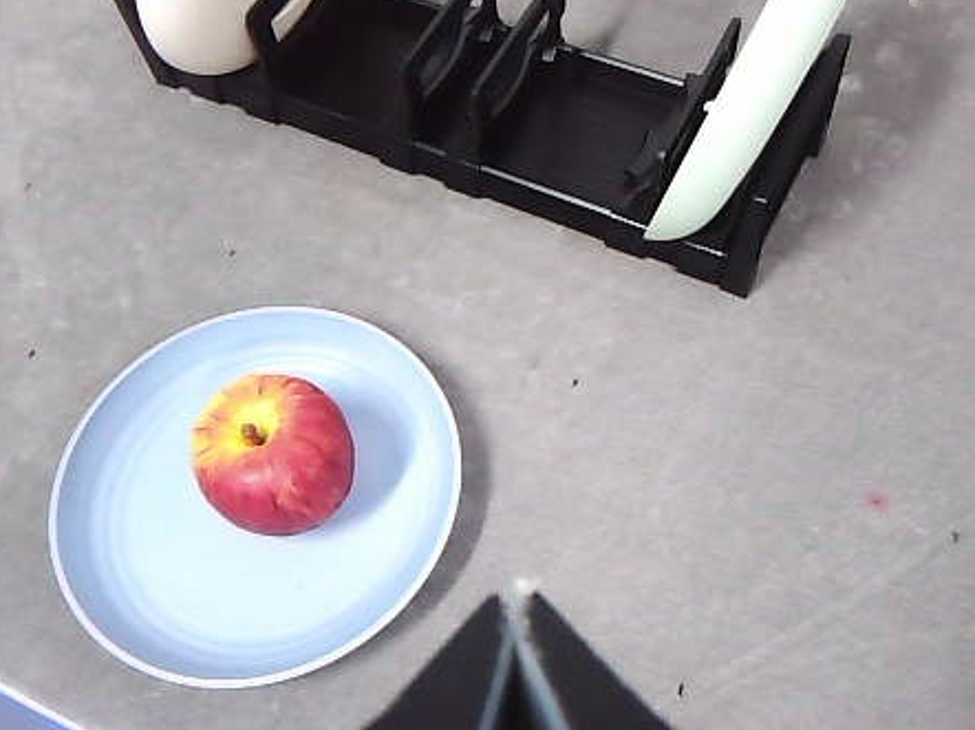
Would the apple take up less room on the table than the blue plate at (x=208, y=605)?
yes
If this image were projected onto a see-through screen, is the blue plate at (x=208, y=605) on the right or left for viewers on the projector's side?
left
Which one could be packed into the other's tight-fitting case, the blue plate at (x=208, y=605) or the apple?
the apple
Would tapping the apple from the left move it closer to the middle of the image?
yes
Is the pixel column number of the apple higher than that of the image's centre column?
no
